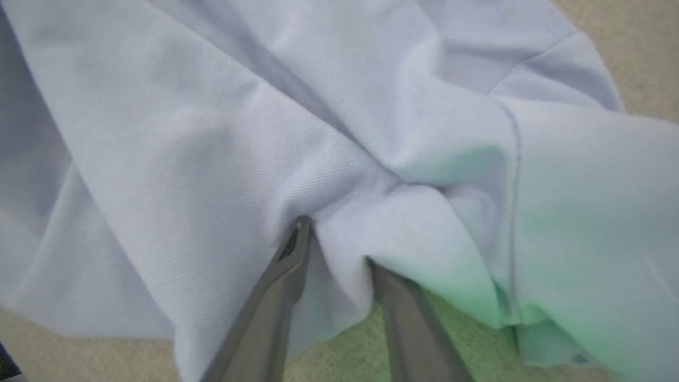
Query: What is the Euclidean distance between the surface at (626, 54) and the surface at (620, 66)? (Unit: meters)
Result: 0.008
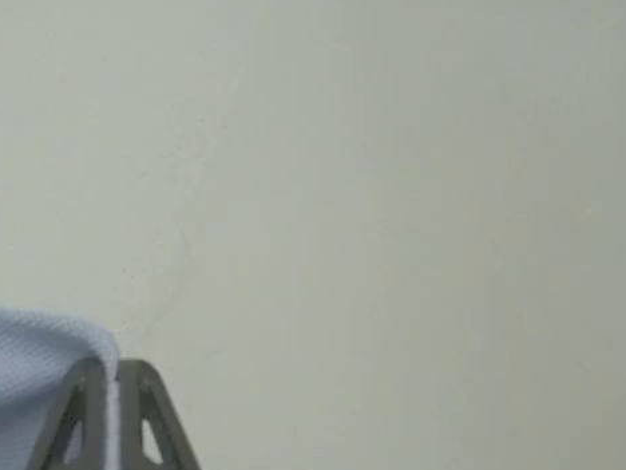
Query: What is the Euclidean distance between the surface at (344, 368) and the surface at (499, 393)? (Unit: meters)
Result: 0.089
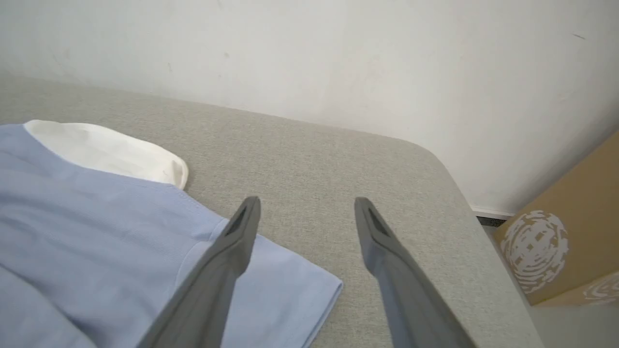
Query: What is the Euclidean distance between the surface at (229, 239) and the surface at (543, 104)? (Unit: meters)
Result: 0.729
